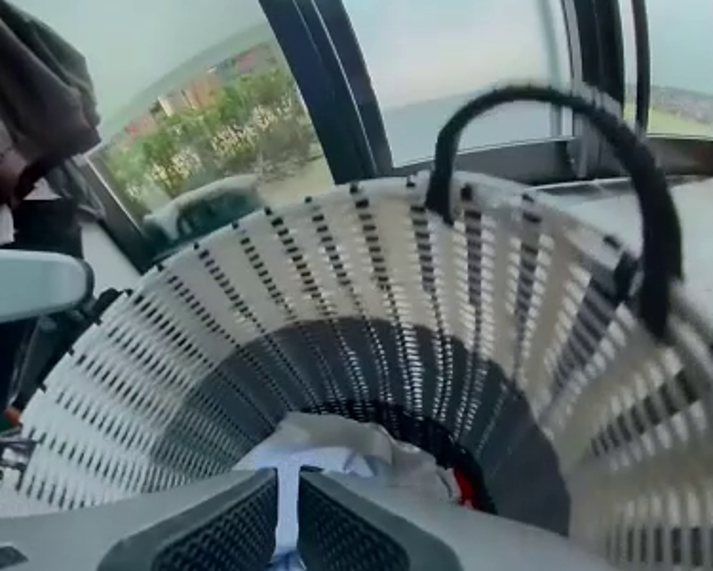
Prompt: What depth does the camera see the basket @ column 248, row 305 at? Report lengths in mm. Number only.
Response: 292

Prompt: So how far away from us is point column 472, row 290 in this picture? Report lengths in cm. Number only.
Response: 18.4

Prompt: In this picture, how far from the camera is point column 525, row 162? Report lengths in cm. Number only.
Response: 86.2

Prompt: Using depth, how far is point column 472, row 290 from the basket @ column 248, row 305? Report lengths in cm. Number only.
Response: 21.8

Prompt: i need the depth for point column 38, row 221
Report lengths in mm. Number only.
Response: 512

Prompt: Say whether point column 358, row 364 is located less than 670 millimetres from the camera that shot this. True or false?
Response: True.

